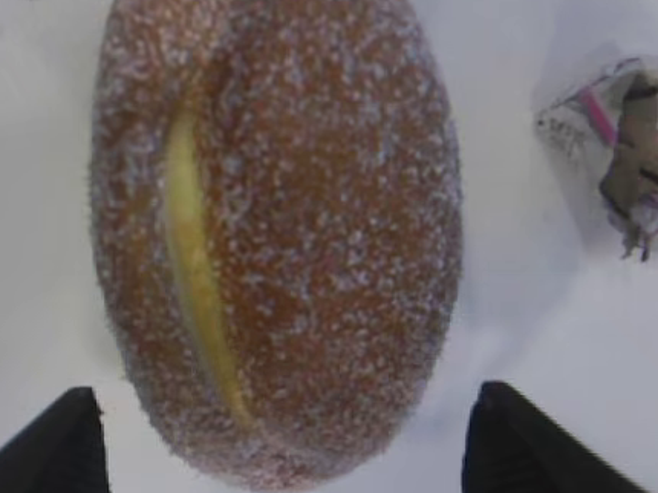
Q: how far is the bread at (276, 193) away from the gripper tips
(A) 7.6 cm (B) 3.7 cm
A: B
